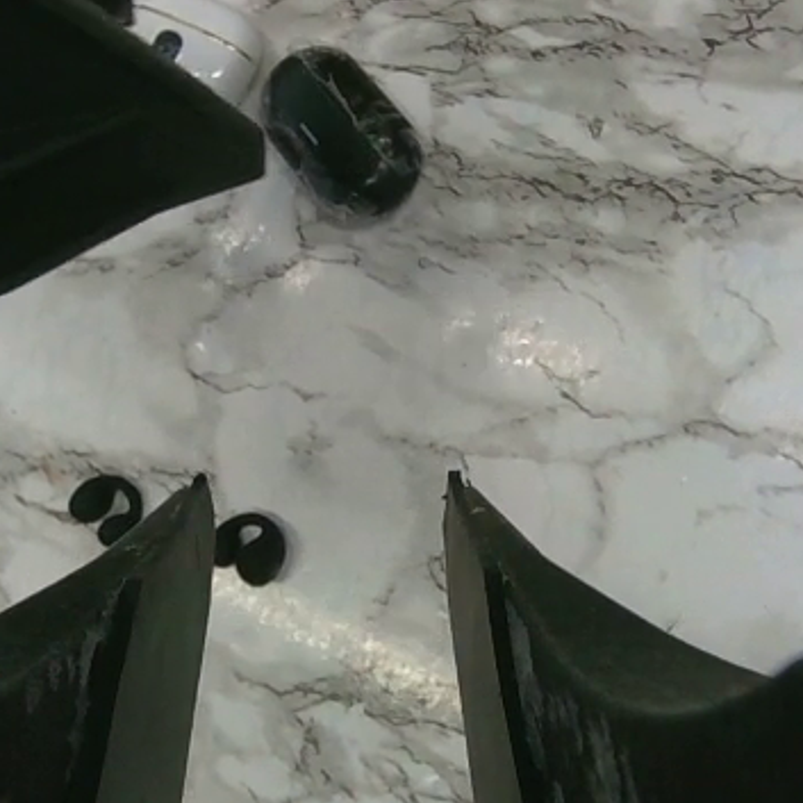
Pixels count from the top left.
Tell me if the small black oval charging case at pixel (335, 126) would slide into a 0.08 m opening without touching the sides. Write 1 for yes and 0 for no.

1

What's the range from the camera to the small black oval charging case at pixel (335, 126)? Give it in metres. Reply in plain English.

From where the picture was taken, the small black oval charging case at pixel (335, 126) is about 0.290 m away.

